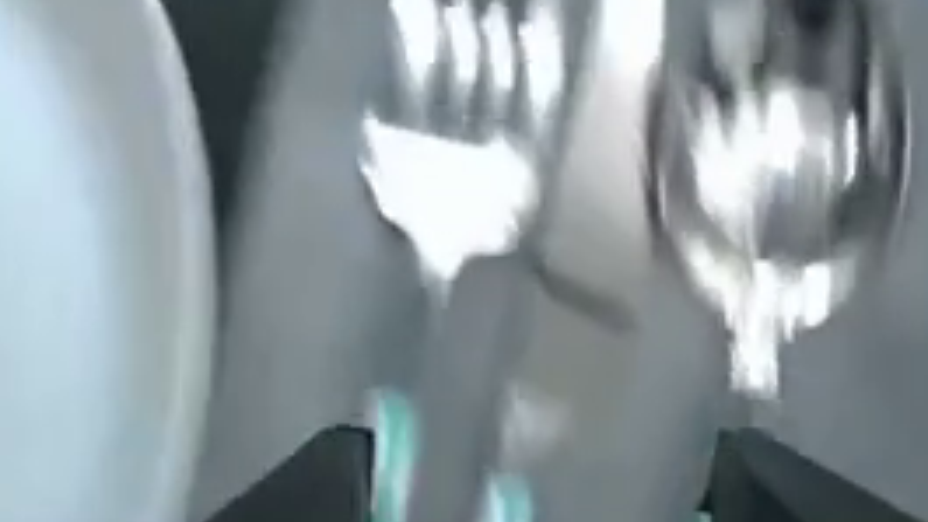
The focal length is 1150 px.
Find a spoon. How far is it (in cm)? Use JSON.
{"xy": [779, 159], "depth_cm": 17.8}
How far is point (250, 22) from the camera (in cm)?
19.7
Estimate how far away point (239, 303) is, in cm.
17.5
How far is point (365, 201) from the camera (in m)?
0.17
